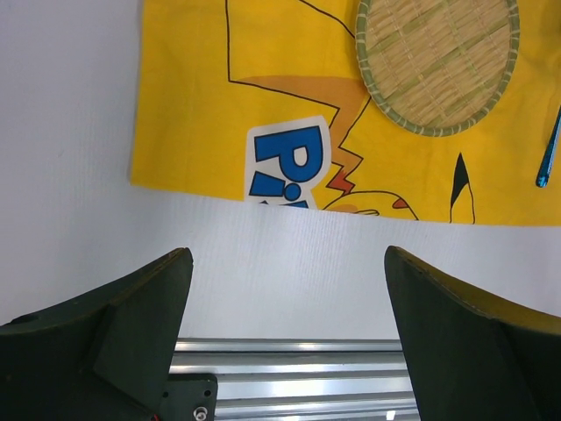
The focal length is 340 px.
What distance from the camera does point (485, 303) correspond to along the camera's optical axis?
0.084 metres

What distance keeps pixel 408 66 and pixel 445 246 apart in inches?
7.94

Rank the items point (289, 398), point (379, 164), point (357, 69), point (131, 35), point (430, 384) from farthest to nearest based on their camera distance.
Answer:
1. point (289, 398)
2. point (379, 164)
3. point (357, 69)
4. point (131, 35)
5. point (430, 384)

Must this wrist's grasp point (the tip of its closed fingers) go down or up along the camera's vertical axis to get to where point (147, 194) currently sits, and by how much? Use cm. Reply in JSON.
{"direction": "up", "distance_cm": 3.4}

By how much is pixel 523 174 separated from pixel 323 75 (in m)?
0.272

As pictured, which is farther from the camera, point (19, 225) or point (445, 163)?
point (445, 163)

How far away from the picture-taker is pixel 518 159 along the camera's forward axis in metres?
0.391

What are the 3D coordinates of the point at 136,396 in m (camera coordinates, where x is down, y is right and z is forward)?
(0.052, -0.042, 0.096)

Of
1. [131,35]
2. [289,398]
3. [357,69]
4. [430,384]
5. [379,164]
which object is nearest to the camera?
[430,384]

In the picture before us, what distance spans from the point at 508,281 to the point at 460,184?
156 millimetres

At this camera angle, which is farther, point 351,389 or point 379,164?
point 351,389

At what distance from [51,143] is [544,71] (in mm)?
495

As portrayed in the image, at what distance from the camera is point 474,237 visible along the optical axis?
39.9 cm

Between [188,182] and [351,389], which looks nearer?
[188,182]

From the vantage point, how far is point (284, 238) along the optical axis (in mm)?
338

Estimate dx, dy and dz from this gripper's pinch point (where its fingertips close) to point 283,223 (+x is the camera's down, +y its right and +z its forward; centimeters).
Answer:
(-0.7, -0.2, 18.5)

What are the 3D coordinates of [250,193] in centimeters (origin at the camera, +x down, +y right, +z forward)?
(-1.6, -3.2, 31.8)

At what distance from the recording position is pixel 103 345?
3.14 inches

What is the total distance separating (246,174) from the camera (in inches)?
12.34

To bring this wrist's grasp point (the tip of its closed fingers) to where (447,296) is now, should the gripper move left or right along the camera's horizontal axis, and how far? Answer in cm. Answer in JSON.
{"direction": "right", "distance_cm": 4.2}

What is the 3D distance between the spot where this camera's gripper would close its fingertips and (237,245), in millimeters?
184

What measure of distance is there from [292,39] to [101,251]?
0.250 meters

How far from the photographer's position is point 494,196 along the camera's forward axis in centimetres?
39.4

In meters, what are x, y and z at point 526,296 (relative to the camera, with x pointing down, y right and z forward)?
(0.112, 0.315, 0.442)

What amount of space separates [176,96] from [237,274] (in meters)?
0.171

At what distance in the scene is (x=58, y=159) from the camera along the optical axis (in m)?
0.274

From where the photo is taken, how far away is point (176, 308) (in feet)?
0.424
